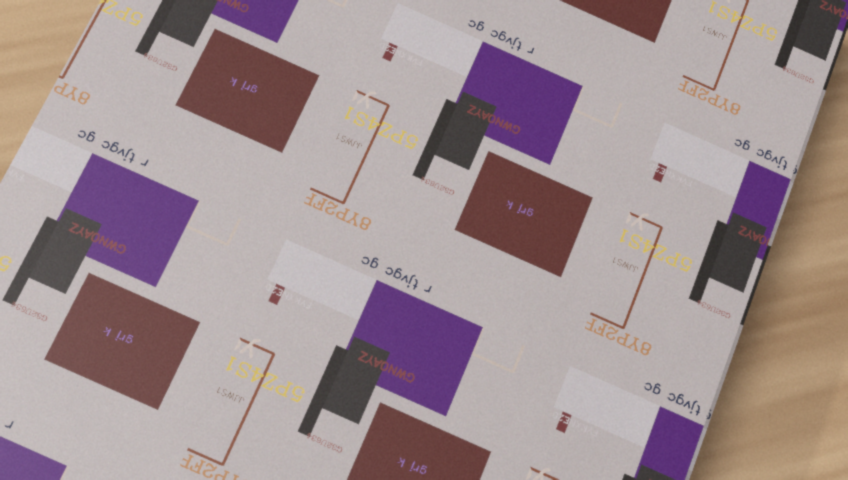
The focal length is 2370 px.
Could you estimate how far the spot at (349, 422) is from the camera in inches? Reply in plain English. Approximately 19.2 in.
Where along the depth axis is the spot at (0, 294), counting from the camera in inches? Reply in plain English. 19.1 in, roughly.
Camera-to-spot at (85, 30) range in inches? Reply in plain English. 20.3 in.
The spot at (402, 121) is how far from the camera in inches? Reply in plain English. The spot at (402, 121) sits about 20.6 in away.
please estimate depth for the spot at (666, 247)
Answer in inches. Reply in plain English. 20.6 in.
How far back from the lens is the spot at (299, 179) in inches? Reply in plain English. It's roughly 20.1 in from the lens.
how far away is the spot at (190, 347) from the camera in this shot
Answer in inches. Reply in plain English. Roughly 19.2 in from the viewpoint.
